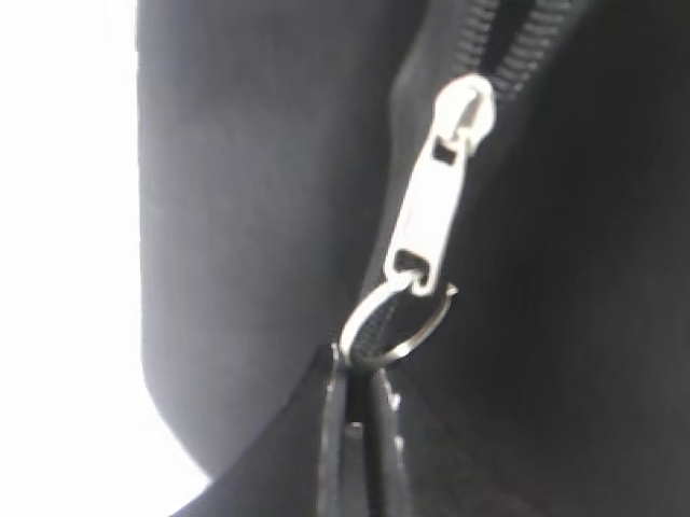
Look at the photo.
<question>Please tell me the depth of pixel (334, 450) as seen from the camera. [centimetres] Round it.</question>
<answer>Around 8 centimetres</answer>
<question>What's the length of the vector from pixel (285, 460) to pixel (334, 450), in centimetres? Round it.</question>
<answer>Around 1 centimetre</answer>
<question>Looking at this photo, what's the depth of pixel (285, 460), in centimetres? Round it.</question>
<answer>Around 7 centimetres</answer>
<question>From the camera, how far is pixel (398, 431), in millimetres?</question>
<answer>Around 82 millimetres</answer>
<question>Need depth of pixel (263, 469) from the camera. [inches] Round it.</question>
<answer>Around 3 inches</answer>
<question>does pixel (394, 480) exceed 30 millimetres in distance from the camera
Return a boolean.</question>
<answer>True</answer>
